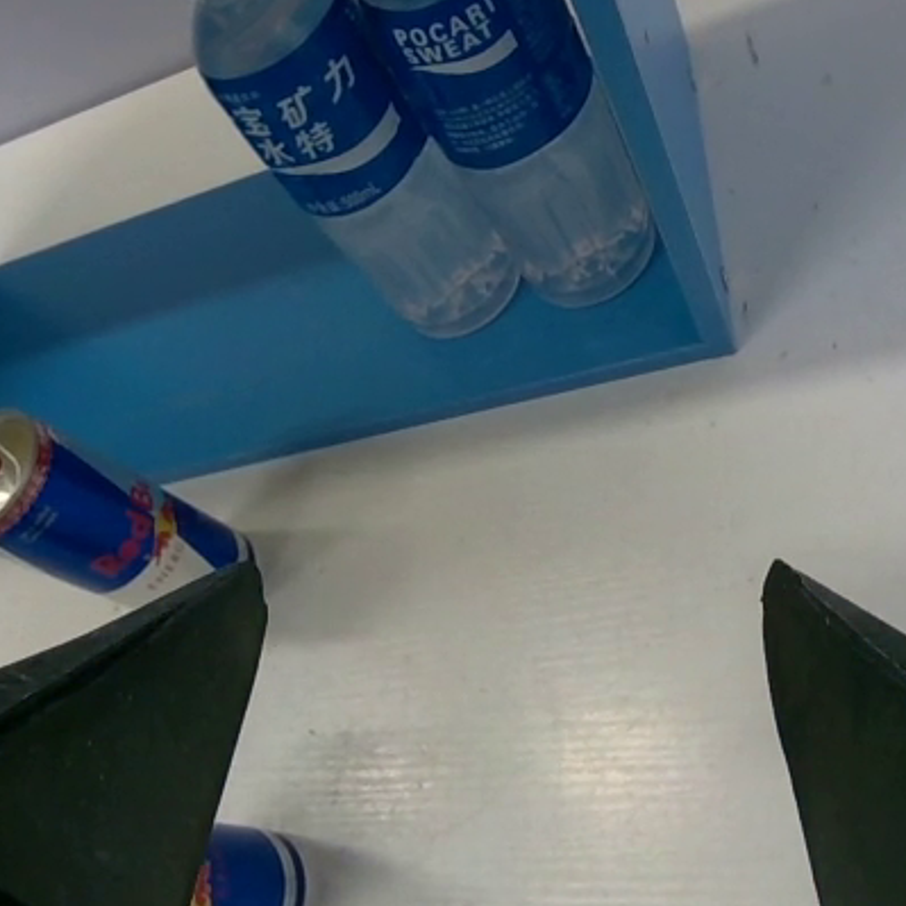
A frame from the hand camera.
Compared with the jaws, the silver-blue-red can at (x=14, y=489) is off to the left.
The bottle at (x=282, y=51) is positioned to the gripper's left.
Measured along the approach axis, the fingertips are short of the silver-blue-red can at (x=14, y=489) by 12 cm.
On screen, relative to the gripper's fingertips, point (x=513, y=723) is lower.
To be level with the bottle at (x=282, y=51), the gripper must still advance 21 cm.
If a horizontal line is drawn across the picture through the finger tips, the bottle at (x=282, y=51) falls above it.
